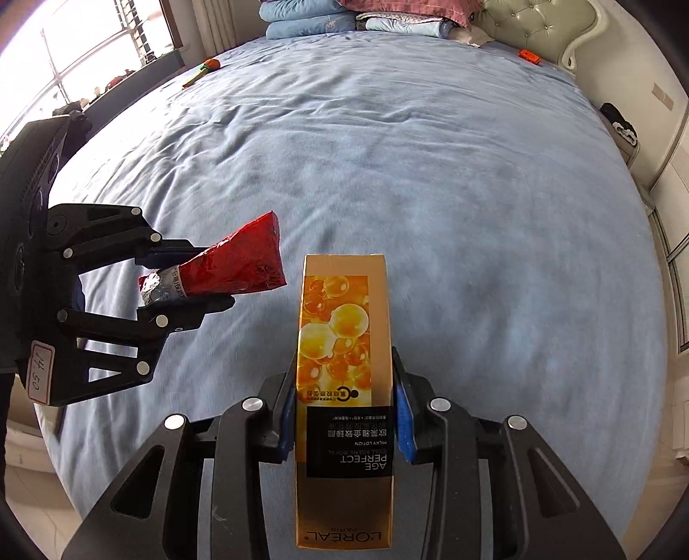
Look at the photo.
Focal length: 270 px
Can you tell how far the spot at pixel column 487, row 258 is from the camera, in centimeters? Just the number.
17.7
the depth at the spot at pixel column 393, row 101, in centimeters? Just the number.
31.1
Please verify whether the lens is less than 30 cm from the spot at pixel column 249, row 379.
Yes
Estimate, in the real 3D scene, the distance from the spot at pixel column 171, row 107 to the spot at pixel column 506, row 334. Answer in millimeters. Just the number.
863
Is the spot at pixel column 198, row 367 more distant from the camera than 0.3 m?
No
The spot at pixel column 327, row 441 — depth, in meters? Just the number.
0.082
